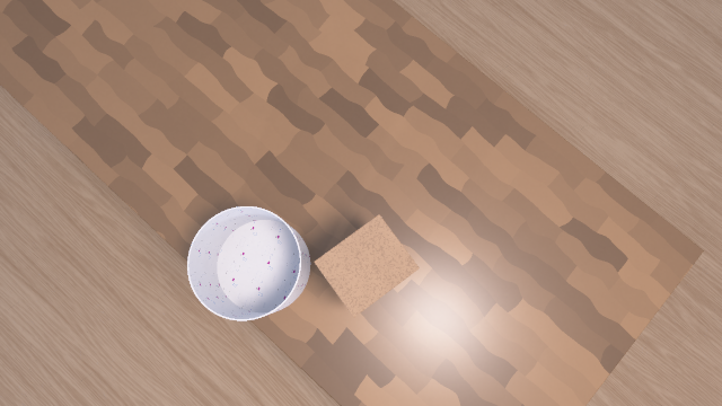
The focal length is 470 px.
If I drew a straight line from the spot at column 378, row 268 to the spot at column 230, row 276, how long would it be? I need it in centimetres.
36.9 centimetres.
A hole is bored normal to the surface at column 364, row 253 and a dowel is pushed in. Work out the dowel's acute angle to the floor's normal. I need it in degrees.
0°.
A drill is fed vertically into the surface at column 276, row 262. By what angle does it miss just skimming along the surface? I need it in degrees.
90°.
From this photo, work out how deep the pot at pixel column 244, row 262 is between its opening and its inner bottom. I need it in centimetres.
15.6 centimetres.
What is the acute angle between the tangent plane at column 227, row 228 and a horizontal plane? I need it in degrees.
89°.
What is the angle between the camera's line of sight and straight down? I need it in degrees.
10°.
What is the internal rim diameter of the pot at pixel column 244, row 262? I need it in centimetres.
18.6 centimetres.
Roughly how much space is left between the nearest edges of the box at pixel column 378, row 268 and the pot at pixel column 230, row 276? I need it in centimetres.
2.9 centimetres.
